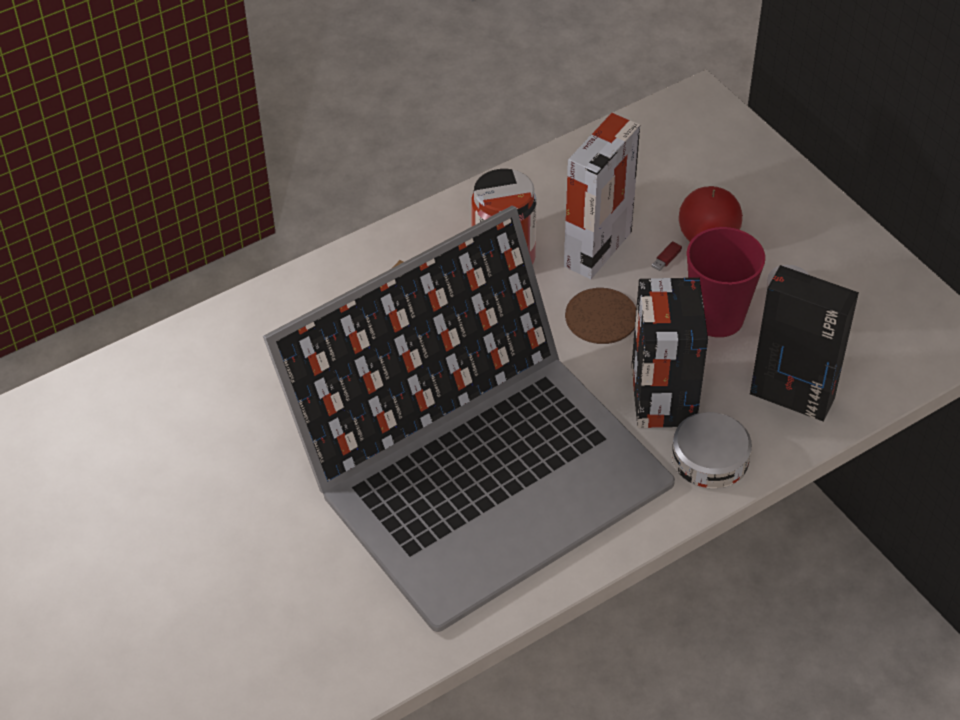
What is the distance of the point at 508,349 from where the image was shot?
2019 millimetres

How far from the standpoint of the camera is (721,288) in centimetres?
201.3

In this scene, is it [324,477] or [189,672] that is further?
[324,477]

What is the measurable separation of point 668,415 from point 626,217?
0.292 m

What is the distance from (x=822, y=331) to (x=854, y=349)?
18.6 cm

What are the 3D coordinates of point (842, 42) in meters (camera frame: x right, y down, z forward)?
(0.459, -0.402, 2.278)

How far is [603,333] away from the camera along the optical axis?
2.095 m

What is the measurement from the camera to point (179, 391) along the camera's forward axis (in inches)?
80.71

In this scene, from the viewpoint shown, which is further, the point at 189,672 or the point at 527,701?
the point at 527,701

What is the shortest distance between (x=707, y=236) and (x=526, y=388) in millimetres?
273

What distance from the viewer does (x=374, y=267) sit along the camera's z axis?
7.125 feet

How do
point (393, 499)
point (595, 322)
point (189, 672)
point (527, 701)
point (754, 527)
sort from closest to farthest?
1. point (189, 672)
2. point (393, 499)
3. point (595, 322)
4. point (527, 701)
5. point (754, 527)

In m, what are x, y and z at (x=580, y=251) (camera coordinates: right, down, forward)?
(0.119, -0.128, 2.131)

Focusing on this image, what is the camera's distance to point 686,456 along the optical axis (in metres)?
1.940

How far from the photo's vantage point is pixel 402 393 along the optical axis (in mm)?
1960

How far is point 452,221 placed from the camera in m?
2.221

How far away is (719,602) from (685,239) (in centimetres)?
72.3
